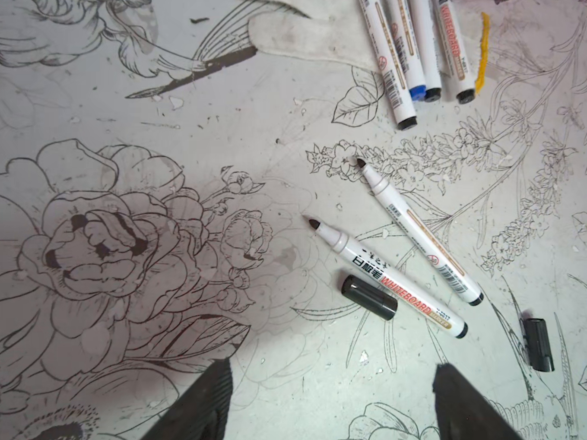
Along where the gripper points, the separation between its tips and the white glove at column 327, row 35 is 16.8 centimeters.
Along where the gripper points, the separation between its tips and the black cap at column 355, row 289 is 7.5 centimeters.
Along where the gripper points, the separation between its tips and the white pen at column 341, row 242 is 8.7 centimeters.
Compared with the fingertips, the white glove at column 327, row 35 sits off to the side by 0.5 centimeters to the left.
To reach the black cap at column 355, row 289, the hand has to go right.
The TCP must translate sideways to align with the white pen at column 341, row 242, by 0.4 centimeters to the right.
